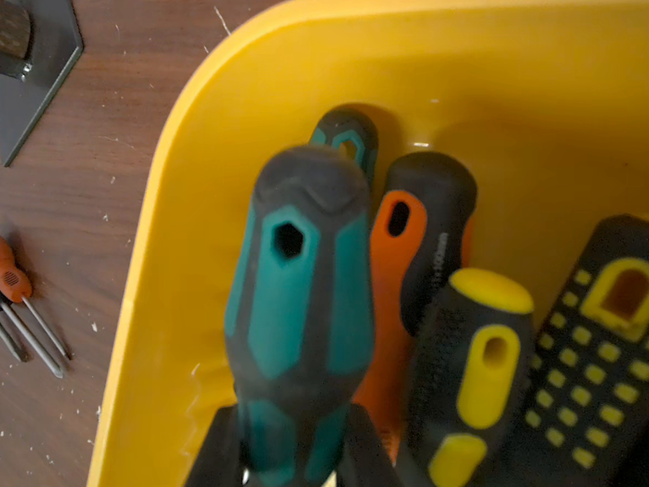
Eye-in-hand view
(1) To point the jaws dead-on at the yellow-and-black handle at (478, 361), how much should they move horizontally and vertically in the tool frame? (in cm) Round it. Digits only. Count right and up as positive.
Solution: (4, 2)
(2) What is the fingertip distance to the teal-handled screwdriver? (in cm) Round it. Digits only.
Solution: 5
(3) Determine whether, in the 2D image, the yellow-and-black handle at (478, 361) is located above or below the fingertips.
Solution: above
